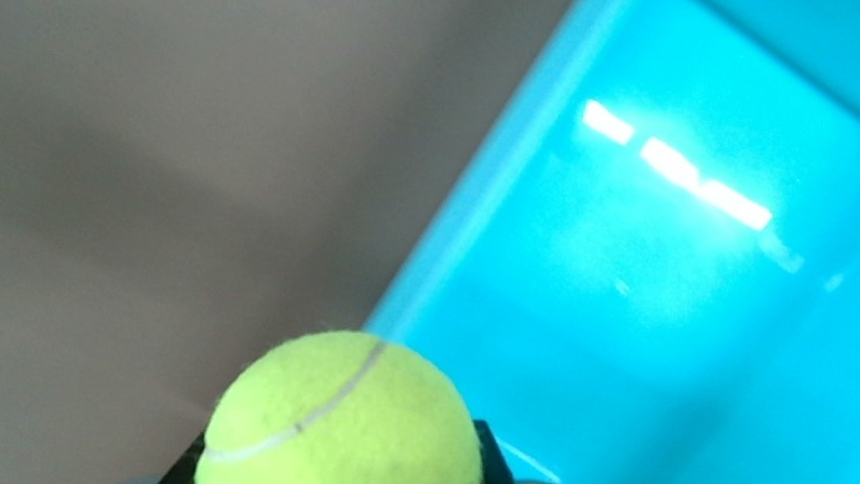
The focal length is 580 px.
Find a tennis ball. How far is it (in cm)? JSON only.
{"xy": [339, 475], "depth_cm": 11.1}
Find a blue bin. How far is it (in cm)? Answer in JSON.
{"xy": [632, 283], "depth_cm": 32.4}
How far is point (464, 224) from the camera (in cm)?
29.5
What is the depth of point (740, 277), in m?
0.326
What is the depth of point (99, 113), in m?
0.291
